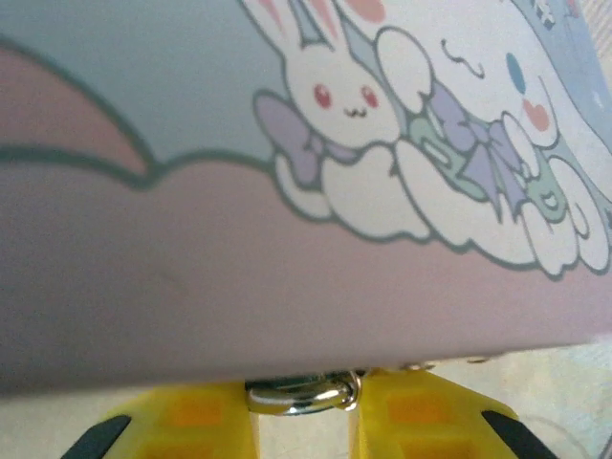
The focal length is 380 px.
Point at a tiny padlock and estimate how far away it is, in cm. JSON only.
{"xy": [301, 394], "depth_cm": 6.9}
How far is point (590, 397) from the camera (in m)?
0.310
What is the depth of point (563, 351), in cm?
28.5
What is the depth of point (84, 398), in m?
0.105
